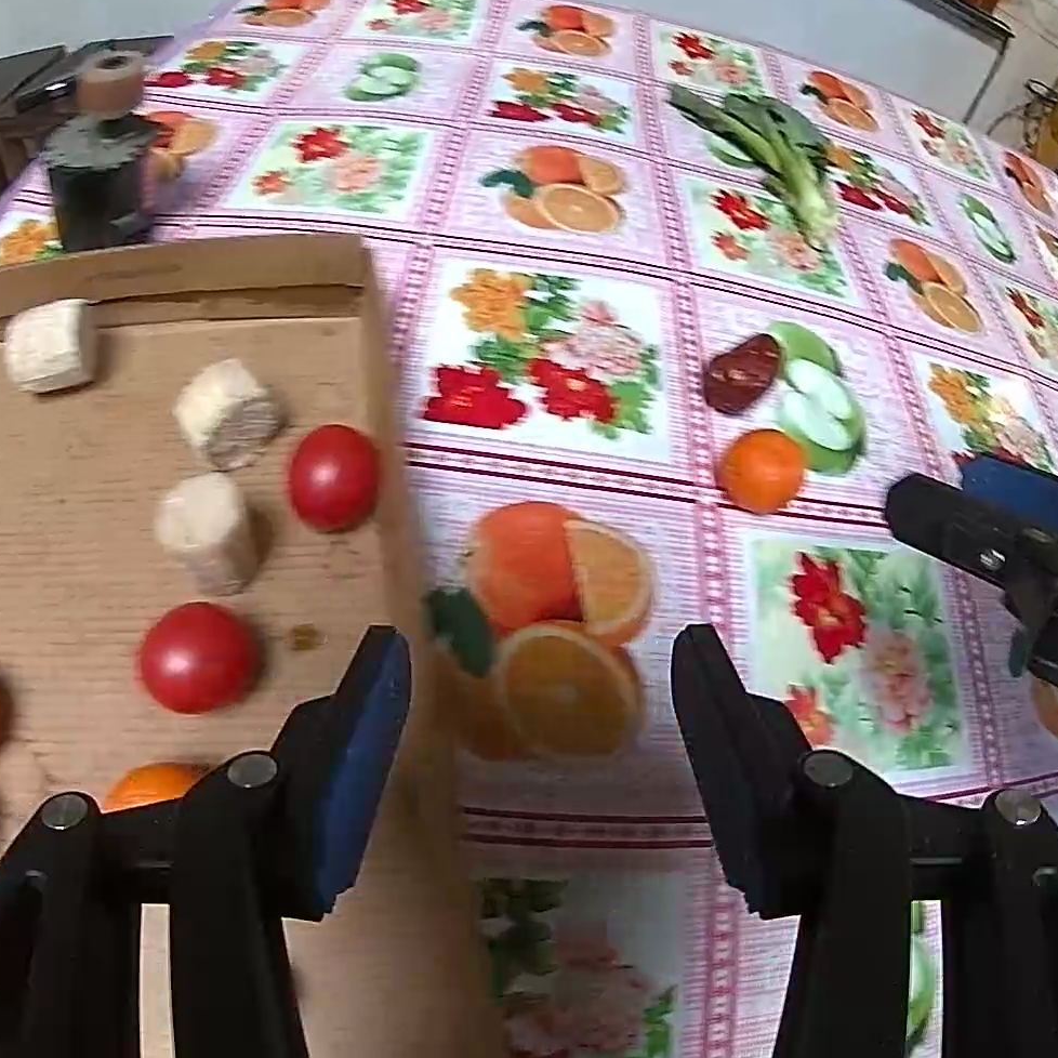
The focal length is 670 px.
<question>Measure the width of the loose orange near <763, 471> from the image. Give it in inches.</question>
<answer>Somewhere near 1.3 inches.</answer>
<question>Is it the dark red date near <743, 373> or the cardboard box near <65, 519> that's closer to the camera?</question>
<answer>The cardboard box.</answer>
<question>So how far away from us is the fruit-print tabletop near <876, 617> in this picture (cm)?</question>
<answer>I'd estimate 22.9 centimeters.</answer>
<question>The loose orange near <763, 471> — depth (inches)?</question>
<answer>It's about 9.0 inches away.</answer>
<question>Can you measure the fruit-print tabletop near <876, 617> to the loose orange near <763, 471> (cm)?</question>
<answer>Close to 7.5 centimeters.</answer>
